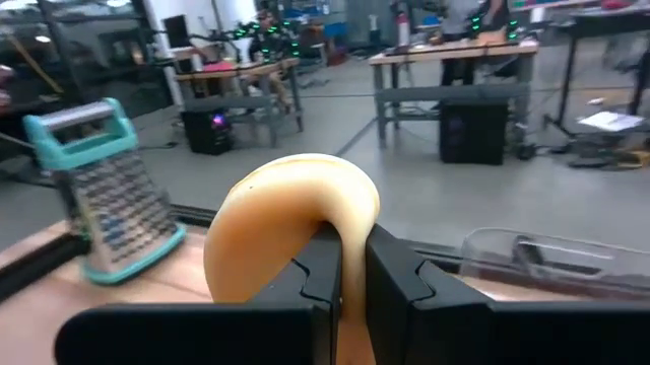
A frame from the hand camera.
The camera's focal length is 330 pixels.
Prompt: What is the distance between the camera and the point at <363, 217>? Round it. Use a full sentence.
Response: The distance between the camera and the point at <363, 217> comes out to 9 cm.

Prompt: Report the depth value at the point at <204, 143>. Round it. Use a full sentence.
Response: In camera coordinates, the point at <204, 143> has a depth of 365 cm.

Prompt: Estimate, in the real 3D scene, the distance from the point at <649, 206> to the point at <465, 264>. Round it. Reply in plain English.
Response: Straight-line distance, the point at <649, 206> to the point at <465, 264>: 233 cm.

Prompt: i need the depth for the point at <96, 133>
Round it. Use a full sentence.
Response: Seen from the camera, the point at <96, 133> lies at a depth of 48 cm.

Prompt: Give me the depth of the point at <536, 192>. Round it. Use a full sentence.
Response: The range from the camera to the point at <536, 192> is 219 cm.

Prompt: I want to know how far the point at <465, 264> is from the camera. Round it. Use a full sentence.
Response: In camera coordinates, the point at <465, 264> has a depth of 34 cm.

